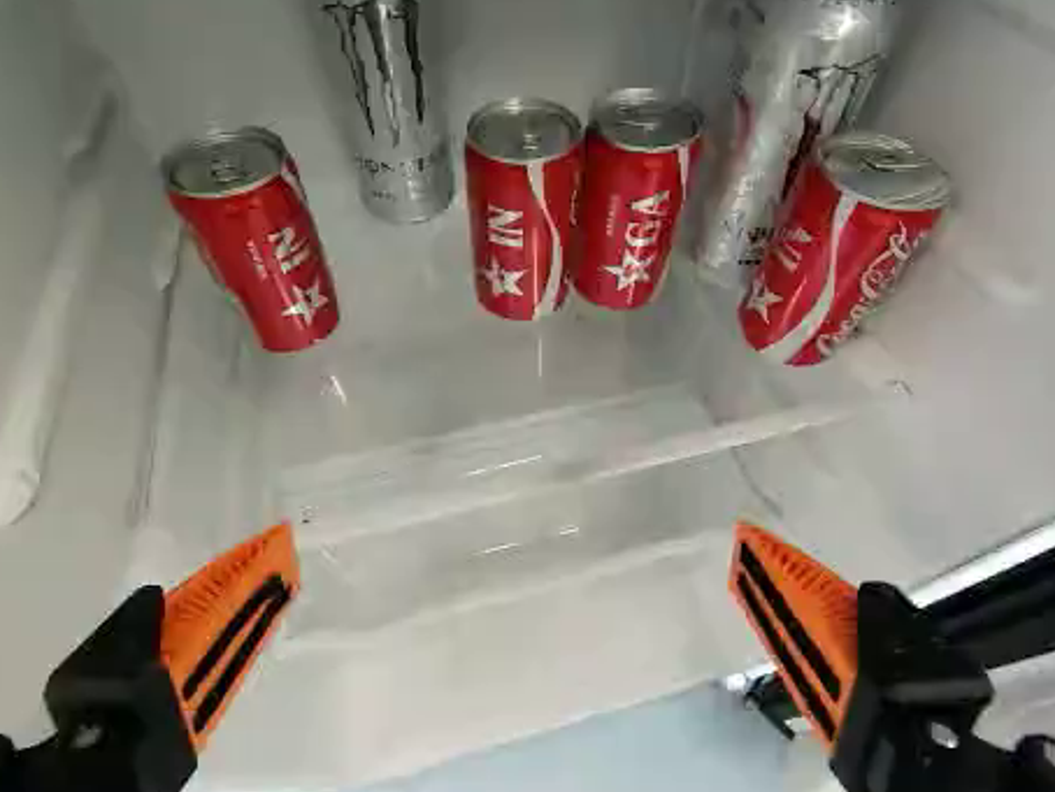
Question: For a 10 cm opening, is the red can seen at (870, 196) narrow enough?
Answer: yes

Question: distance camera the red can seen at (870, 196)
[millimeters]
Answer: 226 mm

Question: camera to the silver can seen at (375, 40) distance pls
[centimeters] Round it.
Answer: 28 cm

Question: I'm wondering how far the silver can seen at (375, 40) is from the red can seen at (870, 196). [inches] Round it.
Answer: 10 in

